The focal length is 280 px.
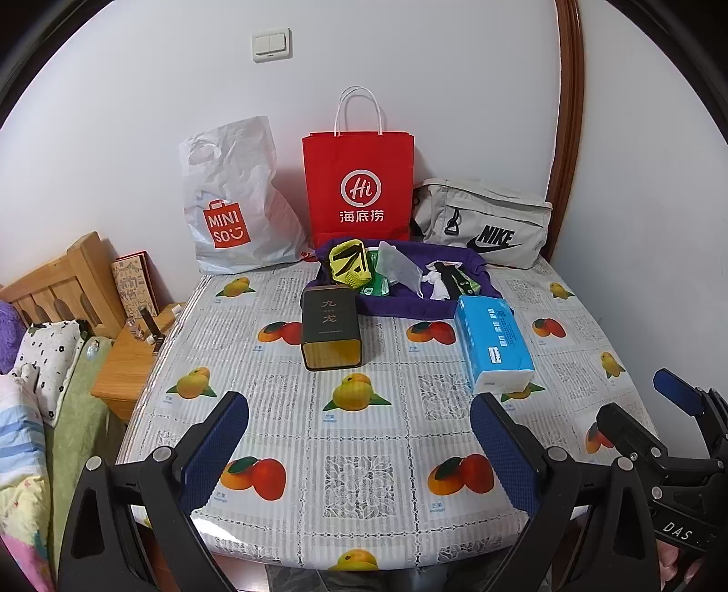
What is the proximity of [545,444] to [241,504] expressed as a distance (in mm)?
391

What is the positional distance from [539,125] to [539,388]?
0.724 m

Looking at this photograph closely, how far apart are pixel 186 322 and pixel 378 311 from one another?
370mm

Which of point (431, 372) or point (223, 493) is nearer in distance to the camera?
point (223, 493)

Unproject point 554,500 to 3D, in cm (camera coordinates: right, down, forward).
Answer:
(5.0, 4.7, 4.7)

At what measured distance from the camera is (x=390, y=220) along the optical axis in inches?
23.74

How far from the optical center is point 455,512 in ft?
0.794

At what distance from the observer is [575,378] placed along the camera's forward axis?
14.39 inches

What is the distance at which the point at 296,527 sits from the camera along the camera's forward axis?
0.233 metres

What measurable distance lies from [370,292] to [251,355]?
22.8 centimetres

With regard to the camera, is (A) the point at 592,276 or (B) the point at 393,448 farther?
(A) the point at 592,276

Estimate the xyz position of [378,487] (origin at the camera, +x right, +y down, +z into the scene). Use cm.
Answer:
(2.1, 19.2, 27.1)

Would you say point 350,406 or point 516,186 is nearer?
point 350,406

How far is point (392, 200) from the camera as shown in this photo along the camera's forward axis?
0.571 metres

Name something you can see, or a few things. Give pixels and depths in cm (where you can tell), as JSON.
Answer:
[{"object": "grey Nike bag", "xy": [482, 223], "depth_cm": 56.1}, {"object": "blue tissue pack", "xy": [496, 344], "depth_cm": 35.4}, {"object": "red paper bag", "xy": [360, 187], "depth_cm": 54.6}, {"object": "purple cloth tray", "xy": [410, 308], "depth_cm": 46.7}, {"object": "fruit-print table", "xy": [364, 437], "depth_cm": 32.0}, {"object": "clear plastic bag", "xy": [401, 269]}]

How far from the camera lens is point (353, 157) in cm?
50.2

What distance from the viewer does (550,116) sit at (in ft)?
1.677

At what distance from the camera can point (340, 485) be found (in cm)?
27.4
